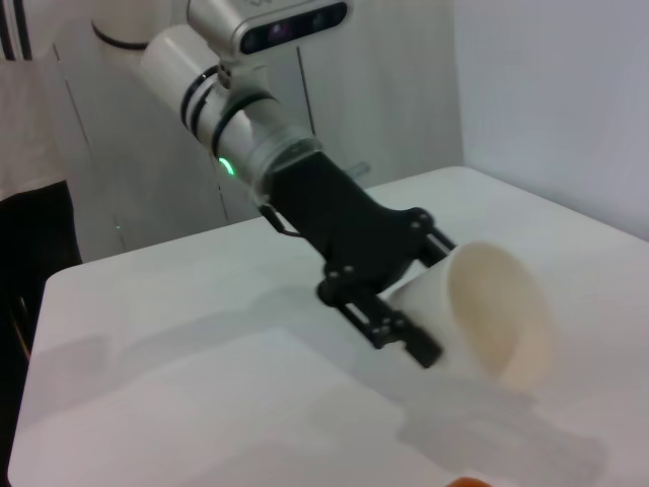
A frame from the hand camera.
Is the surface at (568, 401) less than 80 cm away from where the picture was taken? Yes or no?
yes
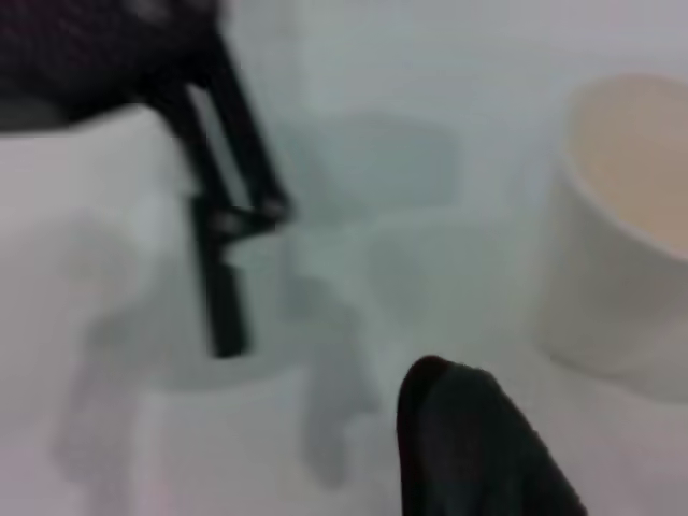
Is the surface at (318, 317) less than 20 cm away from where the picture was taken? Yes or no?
no
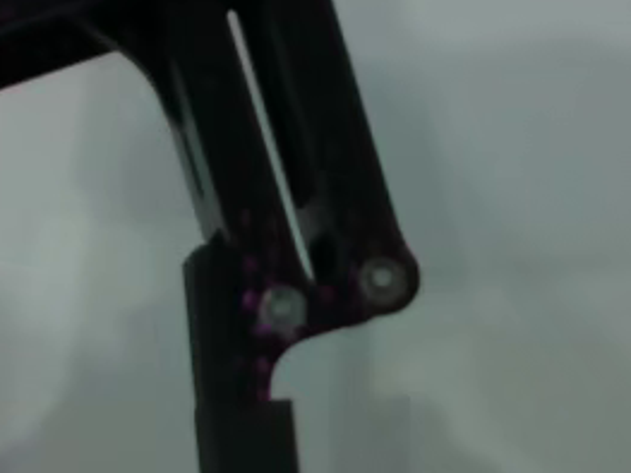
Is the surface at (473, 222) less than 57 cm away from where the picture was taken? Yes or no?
yes
